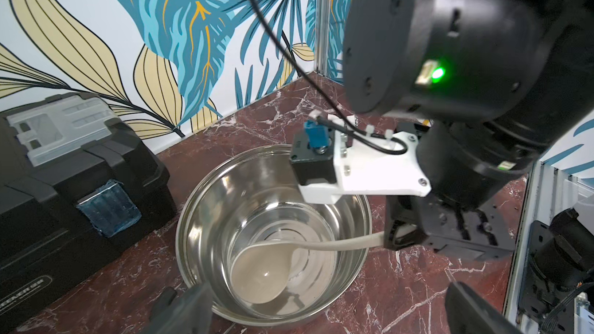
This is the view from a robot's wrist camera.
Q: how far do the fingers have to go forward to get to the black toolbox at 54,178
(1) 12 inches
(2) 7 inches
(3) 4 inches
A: (2) 7 inches
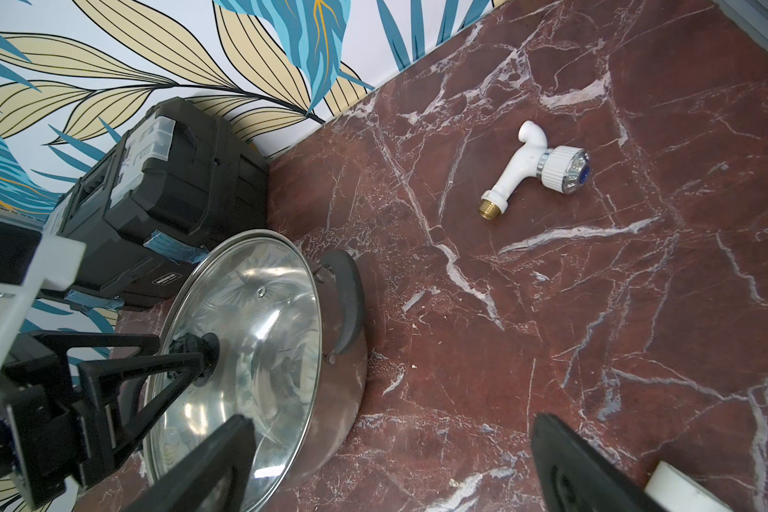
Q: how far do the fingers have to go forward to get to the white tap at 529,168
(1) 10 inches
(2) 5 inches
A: (1) 10 inches
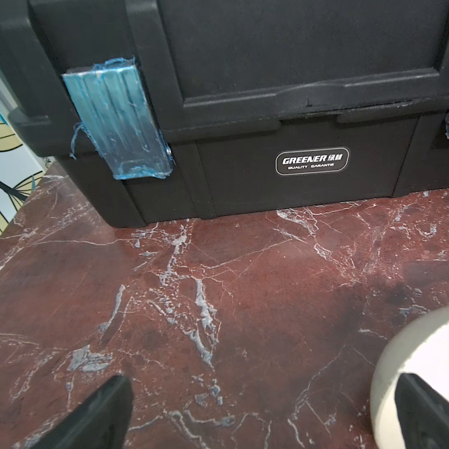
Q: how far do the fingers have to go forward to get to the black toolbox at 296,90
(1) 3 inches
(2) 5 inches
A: (2) 5 inches
